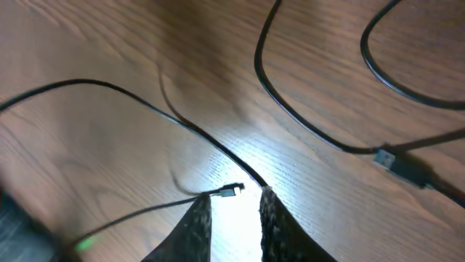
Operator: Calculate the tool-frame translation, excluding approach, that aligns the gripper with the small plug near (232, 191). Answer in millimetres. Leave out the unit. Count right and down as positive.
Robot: [+2, +101]
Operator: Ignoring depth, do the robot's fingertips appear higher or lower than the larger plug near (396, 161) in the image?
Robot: lower
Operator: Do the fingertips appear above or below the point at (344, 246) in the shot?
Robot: above
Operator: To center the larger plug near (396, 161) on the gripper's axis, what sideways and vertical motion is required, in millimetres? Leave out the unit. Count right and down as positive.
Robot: [+137, +34]
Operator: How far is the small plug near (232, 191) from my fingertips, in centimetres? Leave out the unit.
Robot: 17.4
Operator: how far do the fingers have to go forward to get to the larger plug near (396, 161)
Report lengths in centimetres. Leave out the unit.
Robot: 9.5
